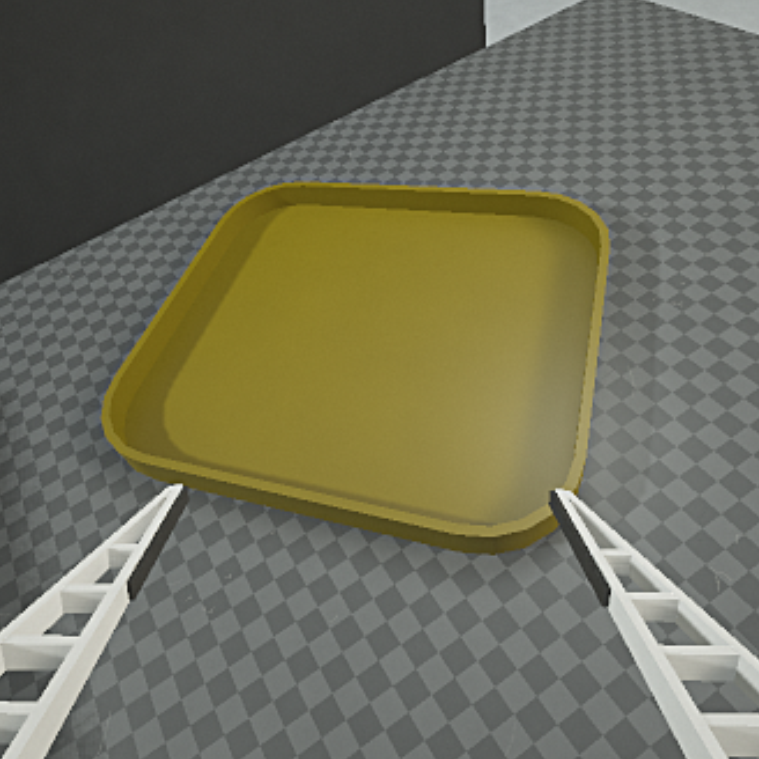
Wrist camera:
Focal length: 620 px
Question: How far forward along the tool axis does the tray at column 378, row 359 sit relative to the gripper's fingertips?
Answer: 24.8 cm.

Question: Estimate the left/right move needed to align the gripper with the tray.
Answer: 0.6 cm to the right.

Question: Which way to the point at column 304, row 327 from the tool tip, left or right?
Answer: Left.

Question: What lateral and vertical jog brings the TCP onto the line toward the point at column 119, row 676?
Answer: 12.8 cm to the left, then 16.6 cm down.

Question: Tell me the along-axis distance from the gripper's tips to the point at column 119, row 676.
Answer: 10.5 cm.

